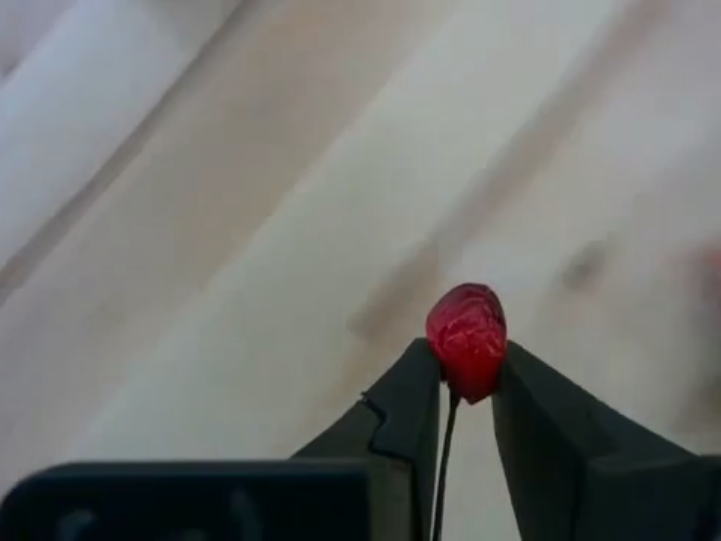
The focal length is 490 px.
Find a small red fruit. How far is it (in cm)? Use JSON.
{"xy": [466, 329], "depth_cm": 9.9}
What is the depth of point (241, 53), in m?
0.152
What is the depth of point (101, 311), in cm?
15.1
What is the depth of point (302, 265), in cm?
15.6
